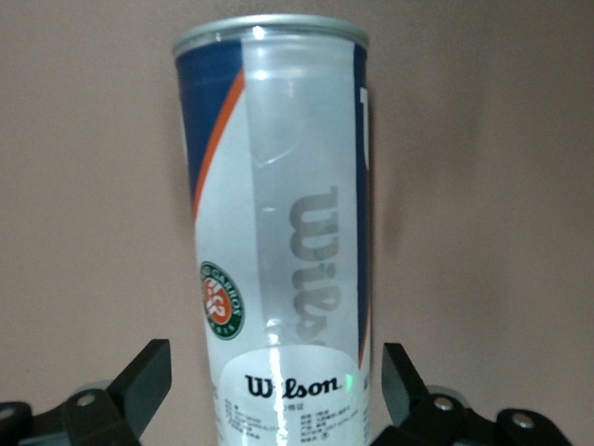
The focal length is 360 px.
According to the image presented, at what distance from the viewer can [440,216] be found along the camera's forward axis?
18.7 cm

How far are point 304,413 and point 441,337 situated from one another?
0.10 m

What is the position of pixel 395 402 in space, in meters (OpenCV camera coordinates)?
(0.035, 0.063, 0.129)

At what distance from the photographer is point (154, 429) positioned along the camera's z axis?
0.23 meters

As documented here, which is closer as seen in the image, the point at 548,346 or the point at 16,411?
the point at 16,411

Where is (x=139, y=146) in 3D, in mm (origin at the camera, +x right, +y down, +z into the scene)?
(-84, -42, 188)

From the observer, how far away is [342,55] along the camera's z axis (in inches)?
4.62

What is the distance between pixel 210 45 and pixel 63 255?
0.16m

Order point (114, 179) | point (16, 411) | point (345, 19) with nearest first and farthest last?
point (16, 411), point (345, 19), point (114, 179)

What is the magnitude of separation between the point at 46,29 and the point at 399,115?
0.588ft

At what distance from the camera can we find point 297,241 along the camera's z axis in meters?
0.12

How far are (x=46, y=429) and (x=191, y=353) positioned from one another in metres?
0.12

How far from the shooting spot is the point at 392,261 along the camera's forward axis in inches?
7.65

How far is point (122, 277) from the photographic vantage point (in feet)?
0.68

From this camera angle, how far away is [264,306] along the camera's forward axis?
128 millimetres

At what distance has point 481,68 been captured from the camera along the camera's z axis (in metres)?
0.17

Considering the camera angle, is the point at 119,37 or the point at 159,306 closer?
the point at 119,37
